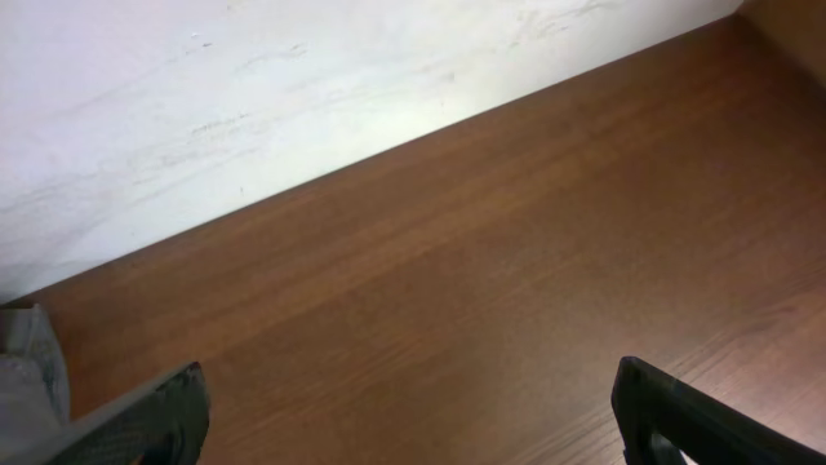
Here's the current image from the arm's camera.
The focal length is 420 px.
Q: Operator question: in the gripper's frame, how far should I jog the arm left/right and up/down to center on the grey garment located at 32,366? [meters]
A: Left by 0.323 m / down by 0.183 m.
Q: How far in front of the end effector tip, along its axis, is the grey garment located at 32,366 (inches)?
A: Around 7.7 in.
